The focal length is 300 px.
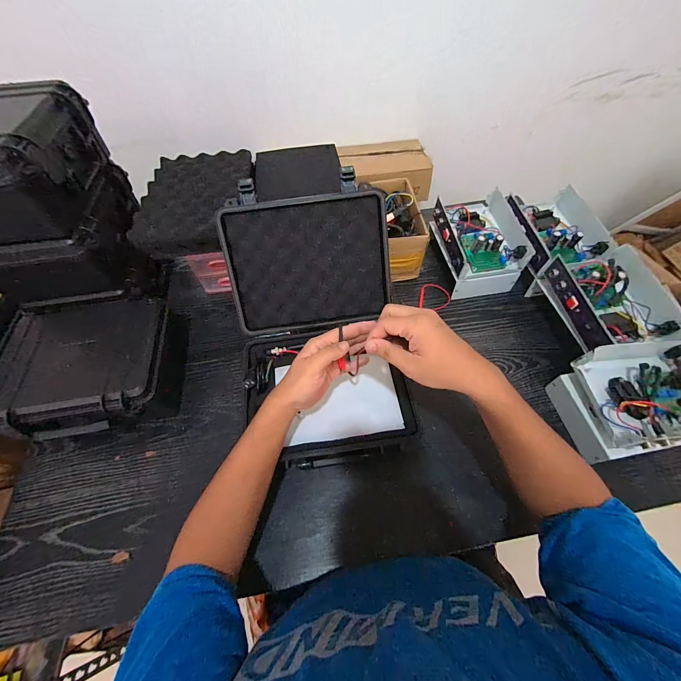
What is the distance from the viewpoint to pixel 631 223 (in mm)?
1405

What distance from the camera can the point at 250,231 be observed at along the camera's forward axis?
0.516m

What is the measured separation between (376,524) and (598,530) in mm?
291

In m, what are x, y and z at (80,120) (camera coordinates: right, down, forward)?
(-0.442, -0.373, 0.517)

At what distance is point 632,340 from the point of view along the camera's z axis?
54.8 cm

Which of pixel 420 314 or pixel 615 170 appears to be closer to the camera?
pixel 420 314

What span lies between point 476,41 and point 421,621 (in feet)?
5.518

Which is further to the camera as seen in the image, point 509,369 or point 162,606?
point 509,369

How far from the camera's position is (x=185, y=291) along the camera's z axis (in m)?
0.710

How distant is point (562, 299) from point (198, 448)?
0.744 meters

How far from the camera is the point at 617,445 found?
456mm

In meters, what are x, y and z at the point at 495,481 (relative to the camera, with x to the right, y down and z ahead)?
(0.262, 0.239, 0.516)

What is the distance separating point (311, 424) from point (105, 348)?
1.286ft

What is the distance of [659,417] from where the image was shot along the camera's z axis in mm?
472

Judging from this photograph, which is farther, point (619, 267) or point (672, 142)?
point (672, 142)

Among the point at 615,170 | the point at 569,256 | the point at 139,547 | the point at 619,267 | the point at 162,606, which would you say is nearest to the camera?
the point at 162,606

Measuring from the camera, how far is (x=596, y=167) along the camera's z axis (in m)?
1.290

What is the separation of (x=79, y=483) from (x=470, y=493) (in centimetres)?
67.1

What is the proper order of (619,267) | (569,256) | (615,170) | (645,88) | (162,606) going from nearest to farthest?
1. (162,606)
2. (619,267)
3. (569,256)
4. (645,88)
5. (615,170)

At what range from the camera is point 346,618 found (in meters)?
0.311

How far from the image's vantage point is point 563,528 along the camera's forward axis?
13.15 inches

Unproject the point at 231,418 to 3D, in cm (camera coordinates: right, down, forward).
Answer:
(-21.2, 15.2, 59.2)

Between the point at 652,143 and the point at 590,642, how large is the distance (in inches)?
68.75
